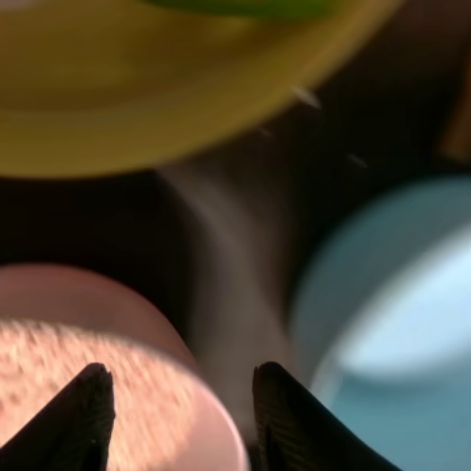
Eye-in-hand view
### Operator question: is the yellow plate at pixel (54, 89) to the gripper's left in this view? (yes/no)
yes

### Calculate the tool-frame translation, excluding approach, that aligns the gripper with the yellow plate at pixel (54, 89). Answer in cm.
left by 3.1 cm, up by 5.8 cm

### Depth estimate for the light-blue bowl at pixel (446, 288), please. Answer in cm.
approximately 15.2 cm

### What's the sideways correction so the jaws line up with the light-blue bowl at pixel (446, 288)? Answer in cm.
right by 9.8 cm

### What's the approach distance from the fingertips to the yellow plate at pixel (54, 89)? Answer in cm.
approximately 4.4 cm

